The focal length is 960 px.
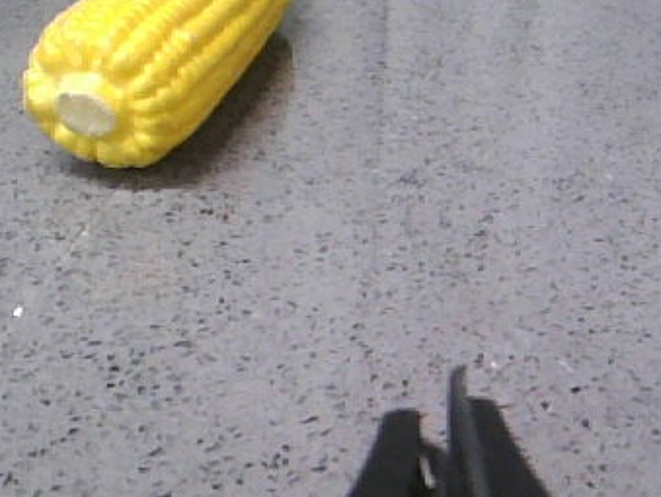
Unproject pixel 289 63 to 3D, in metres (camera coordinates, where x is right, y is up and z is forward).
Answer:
(-0.016, 0.073, 0.379)

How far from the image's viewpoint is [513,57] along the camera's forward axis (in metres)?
0.393

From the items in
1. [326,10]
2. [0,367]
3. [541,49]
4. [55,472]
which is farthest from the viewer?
[326,10]

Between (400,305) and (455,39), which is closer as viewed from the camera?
(400,305)

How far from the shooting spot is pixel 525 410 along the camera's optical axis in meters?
0.219

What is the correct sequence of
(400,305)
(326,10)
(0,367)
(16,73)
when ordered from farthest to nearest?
(326,10) → (16,73) → (400,305) → (0,367)

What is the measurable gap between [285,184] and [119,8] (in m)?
0.071

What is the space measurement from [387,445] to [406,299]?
0.152m

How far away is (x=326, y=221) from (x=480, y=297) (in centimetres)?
5.4

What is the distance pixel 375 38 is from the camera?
40.4 centimetres

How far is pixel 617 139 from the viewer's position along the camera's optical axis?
1.098 ft

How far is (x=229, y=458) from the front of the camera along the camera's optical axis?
0.205m

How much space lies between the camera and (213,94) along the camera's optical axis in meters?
0.305

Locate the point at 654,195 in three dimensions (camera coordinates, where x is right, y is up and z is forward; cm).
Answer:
(10.4, 1.7, 30.1)

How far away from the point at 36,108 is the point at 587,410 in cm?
17.6

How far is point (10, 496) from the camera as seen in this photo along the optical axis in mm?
197

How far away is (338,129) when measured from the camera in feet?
1.089

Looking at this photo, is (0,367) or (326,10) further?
(326,10)

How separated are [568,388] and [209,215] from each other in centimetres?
11.6

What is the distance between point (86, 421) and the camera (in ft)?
0.701

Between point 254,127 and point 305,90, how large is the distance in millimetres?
35

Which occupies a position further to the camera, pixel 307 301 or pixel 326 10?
pixel 326 10

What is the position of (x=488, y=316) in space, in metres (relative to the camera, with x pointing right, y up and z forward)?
(0.041, -0.018, 0.247)
